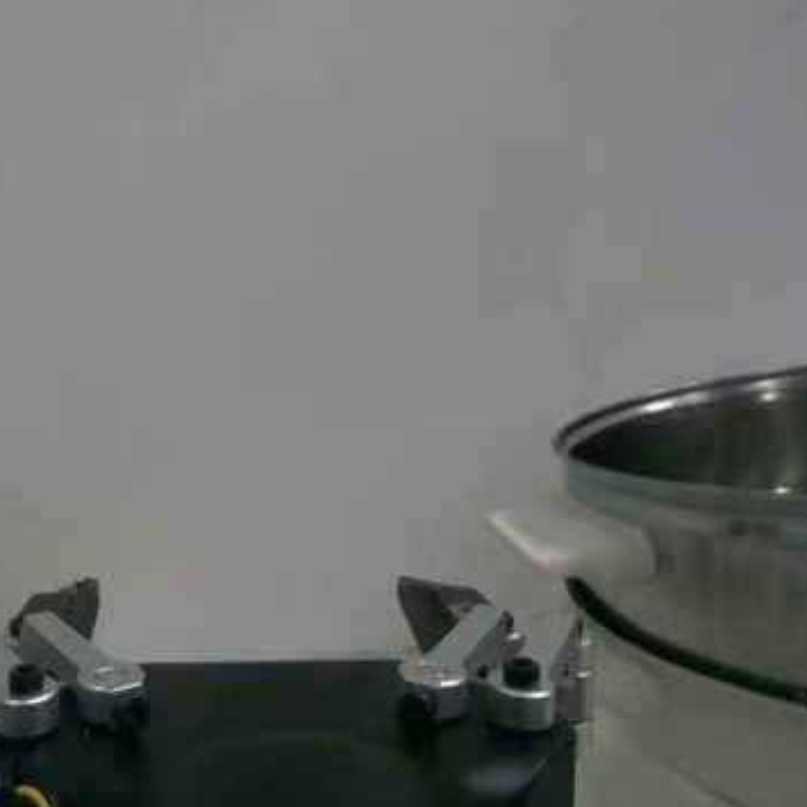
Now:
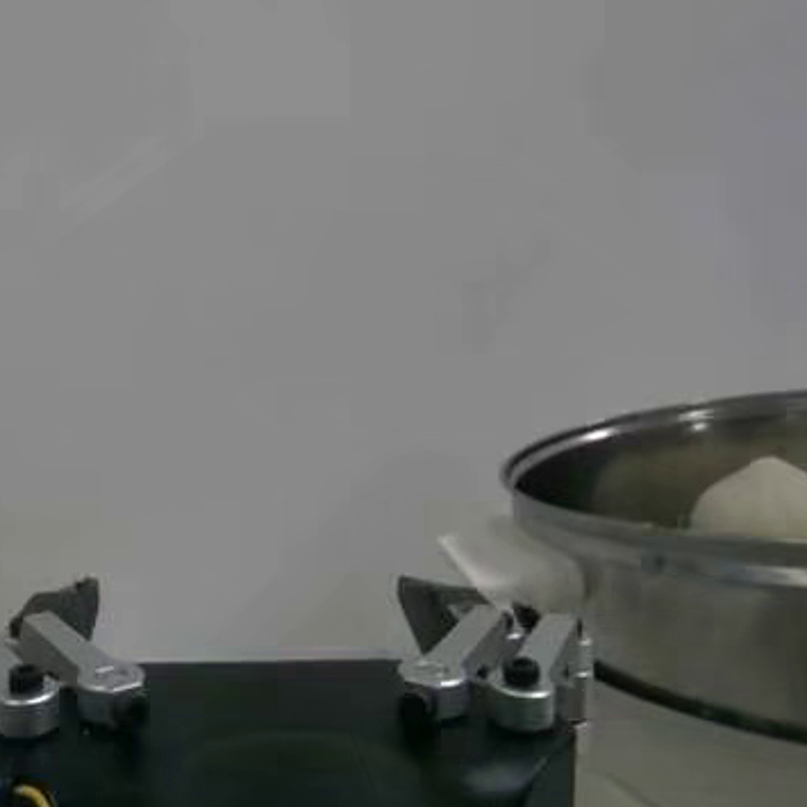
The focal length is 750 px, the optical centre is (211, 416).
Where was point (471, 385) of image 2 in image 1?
[504, 362]
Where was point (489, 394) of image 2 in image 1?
[523, 371]
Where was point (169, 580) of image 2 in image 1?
[190, 566]
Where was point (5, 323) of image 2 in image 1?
[20, 301]
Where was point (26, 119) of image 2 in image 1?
[40, 89]
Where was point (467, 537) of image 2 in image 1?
[519, 512]
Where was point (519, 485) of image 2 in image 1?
[576, 455]
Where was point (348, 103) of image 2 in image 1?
[375, 68]
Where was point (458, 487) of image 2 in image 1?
[490, 468]
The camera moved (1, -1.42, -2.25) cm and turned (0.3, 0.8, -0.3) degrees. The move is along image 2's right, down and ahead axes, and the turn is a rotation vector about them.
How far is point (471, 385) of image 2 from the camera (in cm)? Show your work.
Match in image 1: (504, 362)
Lens distortion: small
Corrected for the turn = (504, 362) rotated by (-0.3, -0.8, 0.3) degrees = (492, 368)
Disparity in x = 492 - 471 = 21 px
Pixels from centre = 492 - 211 = 281 px
Depth = (focal length * move right - pixels from centre * move ahead) / disparity = (750 * 1 - 281 * (-2.25)) / 21 = (750 - (-632.25)) / 21 = 1382.25 / 21 = 65.8 cm
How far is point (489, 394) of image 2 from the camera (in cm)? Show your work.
Match in image 1: (523, 371)
Lens distortion: small
Corrected for the turn = (523, 371) rotated by (-0.3, -0.8, 0.3) degrees = (511, 377)
Disparity in x = 511 - 489 = 22 px
Pixels from centre = 511 - 211 = 300 px
Depth = (focal length * move right - pixels from centre * move ahead) / disparity = (750 * 1 - 300 * (-2.25)) / 22 = (750 - (-675)) / 22 = 1425 / 22 = 64.8 cm
